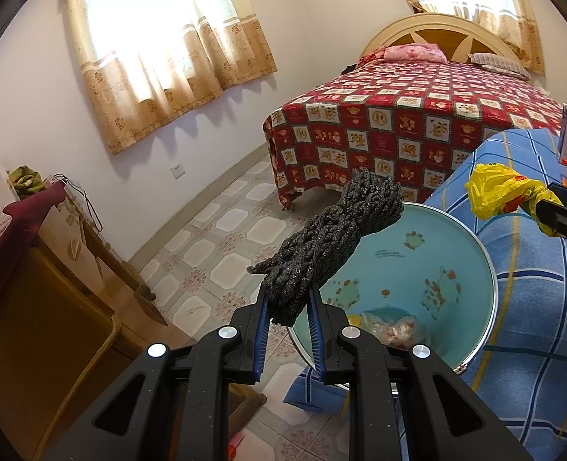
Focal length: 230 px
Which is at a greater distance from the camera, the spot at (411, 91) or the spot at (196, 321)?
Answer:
The spot at (196, 321)
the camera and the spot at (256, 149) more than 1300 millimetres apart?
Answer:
Yes
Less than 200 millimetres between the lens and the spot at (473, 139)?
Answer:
No
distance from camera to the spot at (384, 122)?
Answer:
Approximately 660 millimetres
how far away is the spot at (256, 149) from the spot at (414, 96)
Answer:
Approximately 1533 millimetres
